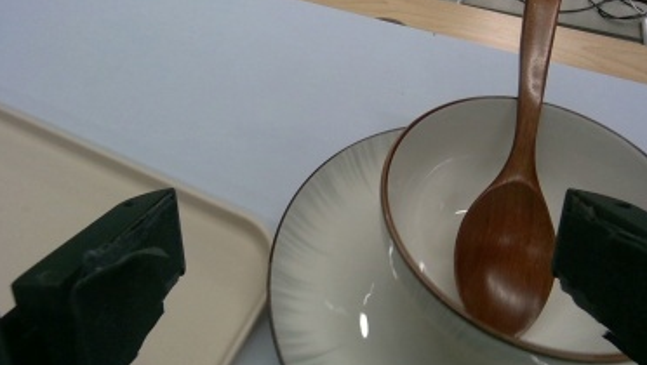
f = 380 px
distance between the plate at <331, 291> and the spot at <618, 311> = 5 inches.
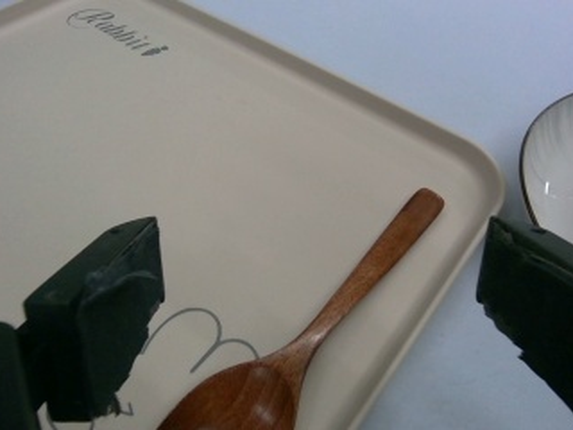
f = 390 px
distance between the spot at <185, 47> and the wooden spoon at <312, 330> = 9 inches.
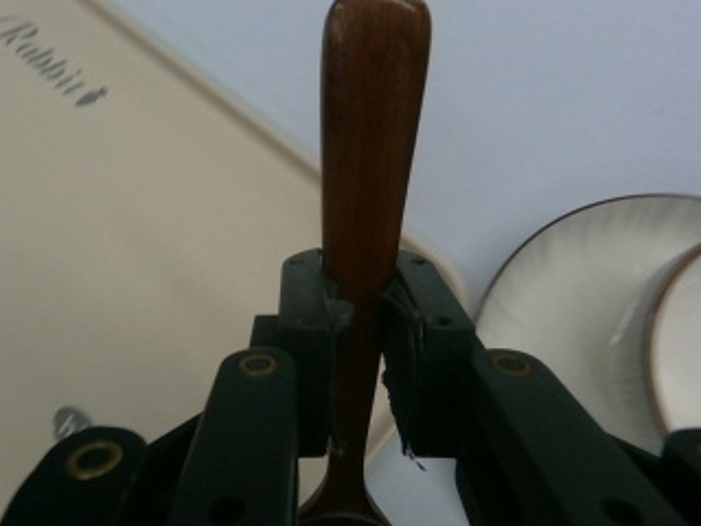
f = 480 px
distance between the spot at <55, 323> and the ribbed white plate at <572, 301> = 10 inches.
